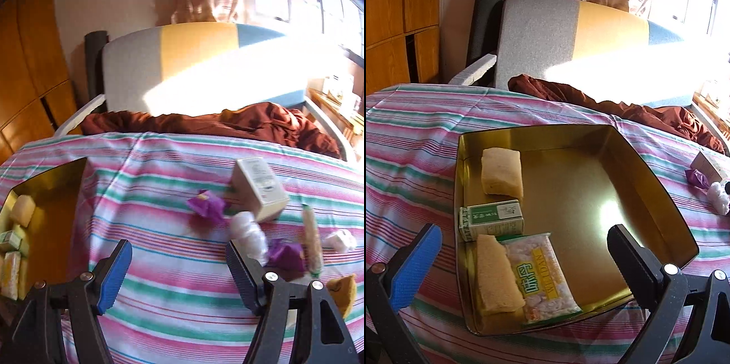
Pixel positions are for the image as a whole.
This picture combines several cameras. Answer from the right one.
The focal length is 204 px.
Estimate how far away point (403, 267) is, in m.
0.065
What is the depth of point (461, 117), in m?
0.432
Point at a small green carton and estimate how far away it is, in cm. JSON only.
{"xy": [491, 221], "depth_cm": 21.6}
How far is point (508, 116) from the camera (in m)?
0.446
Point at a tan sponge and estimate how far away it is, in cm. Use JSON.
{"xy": [497, 274], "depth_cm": 14.8}
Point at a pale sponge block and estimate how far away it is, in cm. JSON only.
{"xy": [502, 171], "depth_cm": 27.1}
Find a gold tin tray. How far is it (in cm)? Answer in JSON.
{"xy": [651, 179], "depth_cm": 26.5}
